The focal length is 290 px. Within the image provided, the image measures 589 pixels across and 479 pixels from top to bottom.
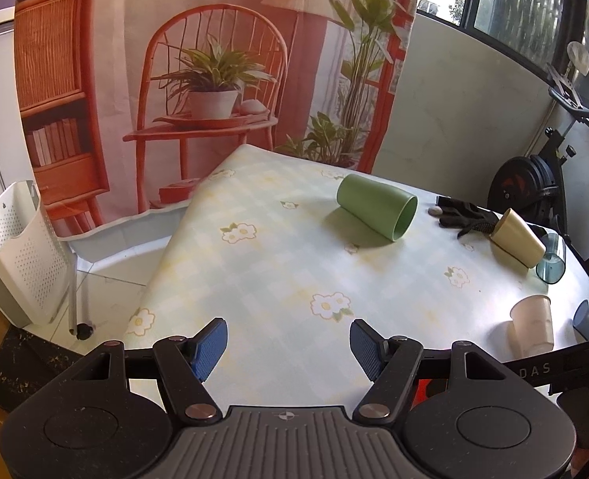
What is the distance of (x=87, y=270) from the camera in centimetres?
85.2

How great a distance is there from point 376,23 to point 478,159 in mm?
1013

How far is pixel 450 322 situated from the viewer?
11.98 inches

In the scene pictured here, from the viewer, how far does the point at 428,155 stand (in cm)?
141.9

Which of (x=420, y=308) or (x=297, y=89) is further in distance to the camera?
(x=297, y=89)

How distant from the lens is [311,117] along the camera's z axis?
0.93m

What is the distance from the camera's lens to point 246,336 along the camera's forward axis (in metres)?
0.25

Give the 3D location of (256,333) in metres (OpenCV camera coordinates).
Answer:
(-0.035, 0.085, 0.257)

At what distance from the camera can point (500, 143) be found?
129.6cm

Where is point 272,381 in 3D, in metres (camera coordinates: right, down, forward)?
(-0.018, 0.117, 0.224)

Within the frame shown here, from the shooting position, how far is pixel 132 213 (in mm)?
790

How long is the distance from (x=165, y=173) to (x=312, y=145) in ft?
1.66

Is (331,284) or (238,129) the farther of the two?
(238,129)

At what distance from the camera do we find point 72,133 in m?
0.54

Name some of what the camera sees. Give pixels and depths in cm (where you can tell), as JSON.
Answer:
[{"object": "clear bluish glass", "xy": [553, 260]}, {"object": "cream cup", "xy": [517, 237], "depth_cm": 41.3}, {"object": "flowered tablecloth", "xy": [277, 272], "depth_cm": 32.0}, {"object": "blue cup", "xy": [586, 323]}, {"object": "black glove", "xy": [466, 217], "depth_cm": 49.0}]

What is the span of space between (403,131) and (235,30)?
1.02 meters

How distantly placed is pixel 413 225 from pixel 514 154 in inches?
57.80

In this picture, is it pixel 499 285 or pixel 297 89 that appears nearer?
pixel 499 285
